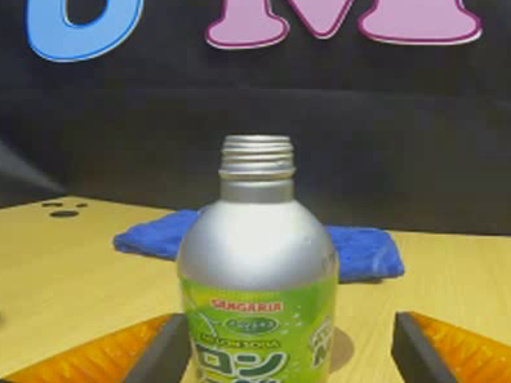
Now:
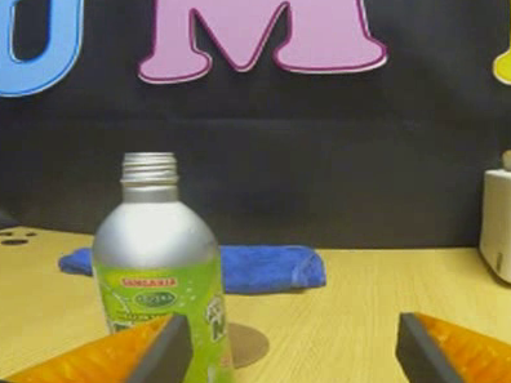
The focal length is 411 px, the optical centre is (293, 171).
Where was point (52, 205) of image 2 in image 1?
[107, 175]
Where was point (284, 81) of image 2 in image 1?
[369, 52]
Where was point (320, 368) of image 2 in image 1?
hidden
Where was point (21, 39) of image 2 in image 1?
[76, 3]
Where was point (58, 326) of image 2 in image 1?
[114, 319]
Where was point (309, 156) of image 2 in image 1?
[391, 134]
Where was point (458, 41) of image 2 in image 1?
out of view
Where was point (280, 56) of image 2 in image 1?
[365, 24]
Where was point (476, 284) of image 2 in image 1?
out of view
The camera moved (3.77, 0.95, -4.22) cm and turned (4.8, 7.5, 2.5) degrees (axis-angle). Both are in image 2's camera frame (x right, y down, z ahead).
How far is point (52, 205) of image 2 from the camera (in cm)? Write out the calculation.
In image 1: (107, 175)
Lens distortion: too large to triangulate
Depth by eye ≈ 69.4 cm
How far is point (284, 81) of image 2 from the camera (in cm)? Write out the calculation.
In image 1: (369, 52)
Lens distortion: too large to triangulate
Depth by eye ≈ 60.2 cm
